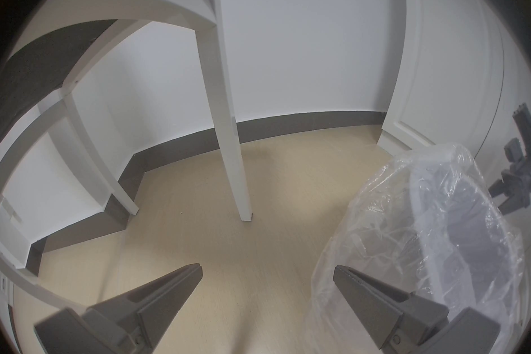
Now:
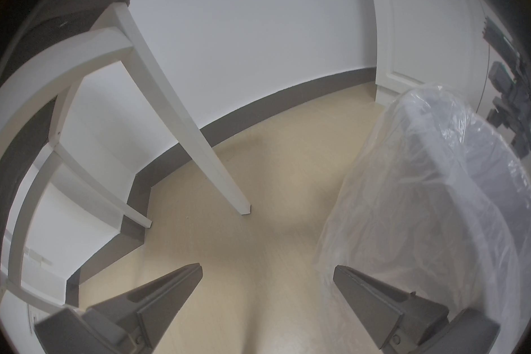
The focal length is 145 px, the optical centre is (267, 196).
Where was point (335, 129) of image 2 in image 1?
[338, 161]
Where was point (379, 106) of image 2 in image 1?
[381, 149]
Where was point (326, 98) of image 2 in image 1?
[334, 131]
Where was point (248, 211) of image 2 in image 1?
[249, 219]
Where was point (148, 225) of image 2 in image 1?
[133, 211]
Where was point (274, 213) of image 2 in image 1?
[275, 227]
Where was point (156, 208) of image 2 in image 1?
[147, 195]
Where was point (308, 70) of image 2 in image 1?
[325, 102]
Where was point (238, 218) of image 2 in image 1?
[238, 224]
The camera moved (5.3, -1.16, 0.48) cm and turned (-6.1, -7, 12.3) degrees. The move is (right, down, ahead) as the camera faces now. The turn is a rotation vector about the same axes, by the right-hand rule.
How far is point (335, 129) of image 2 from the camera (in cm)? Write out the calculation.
Match in image 1: (338, 161)
Lens distortion: too large to triangulate
Estimated depth ≈ 43.8 cm
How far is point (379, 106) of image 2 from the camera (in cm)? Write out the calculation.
Match in image 1: (381, 149)
Lens distortion: too large to triangulate
Estimated depth ≈ 46.1 cm
